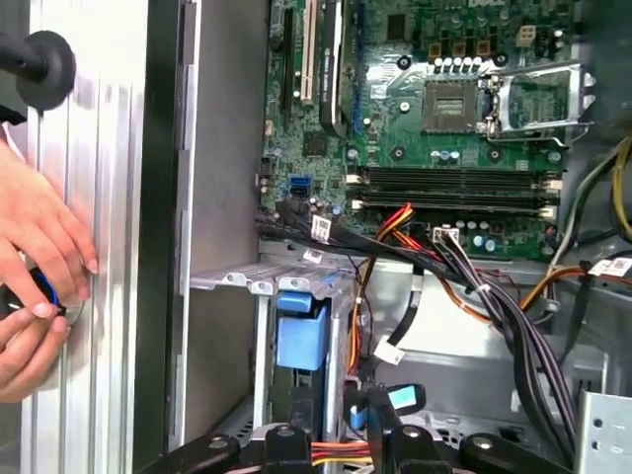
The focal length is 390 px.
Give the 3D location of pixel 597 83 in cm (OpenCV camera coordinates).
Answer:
(19.2, -10.7, 26.2)

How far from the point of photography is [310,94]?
32.6 centimetres

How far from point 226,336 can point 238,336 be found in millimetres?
26

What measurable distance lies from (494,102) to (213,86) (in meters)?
0.211

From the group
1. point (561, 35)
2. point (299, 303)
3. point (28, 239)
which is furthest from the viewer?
point (28, 239)

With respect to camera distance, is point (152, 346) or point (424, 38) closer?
point (152, 346)

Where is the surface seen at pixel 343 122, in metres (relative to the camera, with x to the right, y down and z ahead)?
(0.022, -0.090, 0.298)

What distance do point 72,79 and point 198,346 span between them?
34.1 cm

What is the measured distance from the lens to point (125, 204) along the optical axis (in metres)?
0.409

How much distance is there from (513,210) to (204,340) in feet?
0.811

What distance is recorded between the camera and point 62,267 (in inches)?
15.07

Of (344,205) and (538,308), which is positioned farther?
(344,205)

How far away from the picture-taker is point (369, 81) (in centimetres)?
32.8

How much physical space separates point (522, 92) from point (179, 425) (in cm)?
32.9

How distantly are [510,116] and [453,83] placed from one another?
0.051 meters

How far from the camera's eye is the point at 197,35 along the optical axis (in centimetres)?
20.1

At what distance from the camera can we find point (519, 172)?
297mm

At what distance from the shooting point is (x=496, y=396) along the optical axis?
330 millimetres

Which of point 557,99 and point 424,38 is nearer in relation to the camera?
point 557,99

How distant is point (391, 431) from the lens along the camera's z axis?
10.8 centimetres

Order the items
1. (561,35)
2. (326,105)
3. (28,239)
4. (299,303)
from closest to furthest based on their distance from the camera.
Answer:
(299,303), (326,105), (561,35), (28,239)

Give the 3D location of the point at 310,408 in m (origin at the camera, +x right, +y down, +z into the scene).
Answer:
(-0.001, 0.058, 0.136)

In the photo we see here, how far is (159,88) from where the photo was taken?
7.83 inches
